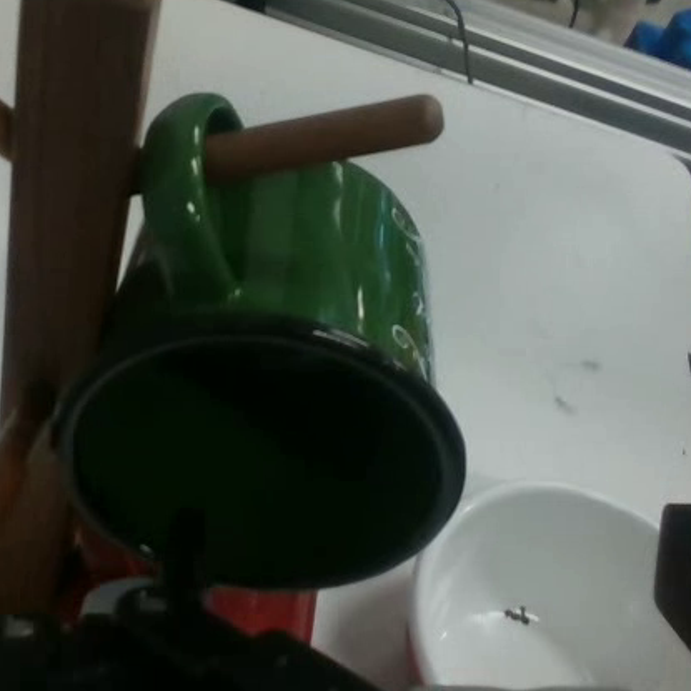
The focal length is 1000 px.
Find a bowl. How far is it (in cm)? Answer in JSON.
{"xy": [531, 596], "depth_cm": 47.8}
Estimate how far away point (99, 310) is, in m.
0.226
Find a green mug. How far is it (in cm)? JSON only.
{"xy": [257, 397], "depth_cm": 26.3}
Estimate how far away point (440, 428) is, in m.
0.206
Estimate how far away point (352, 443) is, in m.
0.251
